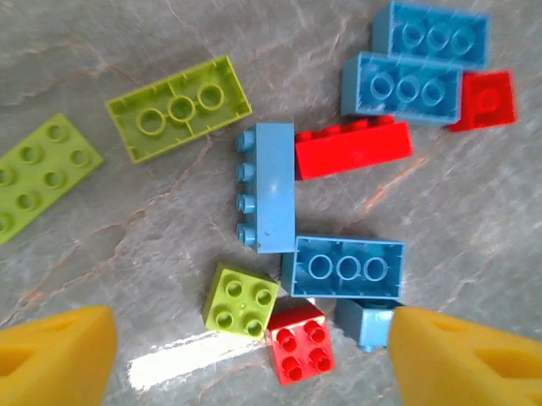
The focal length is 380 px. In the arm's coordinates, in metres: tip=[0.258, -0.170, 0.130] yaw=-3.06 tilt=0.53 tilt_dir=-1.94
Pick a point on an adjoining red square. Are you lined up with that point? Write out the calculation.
Adjoining red square: at (301, 339)
Going straight down, the gripper lands at: (200, 250)
Error right in the picture ≈ 0.051 m
Error up in the picture ≈ -0.046 m
Picture right, in the arm's axes = (cos(yaw), sin(yaw)) = (cos(-3.06), sin(-3.06)) = (-0.997, -0.082)
Picture up, in the arm's axes = (-sin(yaw), cos(yaw)) = (0.082, -0.997)
Move = error right × picture right + error up × picture up = 0.051 × (-0.997, -0.082) + (-0.046) × (0.082, -0.997) = (-0.055, 0.042) m
Goal = tip + move = (0.258, -0.170) + (-0.055, 0.042) = (0.203, -0.128) m
Length of the move = √((-0.055)² + 0.042²) = 0.069 m
Lined up (within 0.02 m)? 0.069 ≥ 0.02, so no
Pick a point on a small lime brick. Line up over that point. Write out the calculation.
Small lime brick: at (242, 300)
Going straight down, the gripper lands at: (200, 250)
Error right in the picture ≈ 0.020 m
Error up in the picture ≈ -0.024 m
Picture right, in the arm's axes = (cos(yaw), sin(yaw)) = (cos(-3.06), sin(-3.06)) = (-0.997, -0.082)
Picture up, in the arm's axes = (-sin(yaw), cos(yaw)) = (0.082, -0.997)
Move = error right × picture right + error up × picture up = 0.020 × (-0.997, -0.082) + (-0.024) × (0.082, -0.997) = (-0.022, 0.022) m
Goal = tip + move = (0.258, -0.170) + (-0.022, 0.022) = (0.236, -0.148) m
Length of the move = √((-0.022)² + 0.022²) = 0.031 m
Already lined up (within 0.02 m)? 0.031 ≥ 0.02, so no
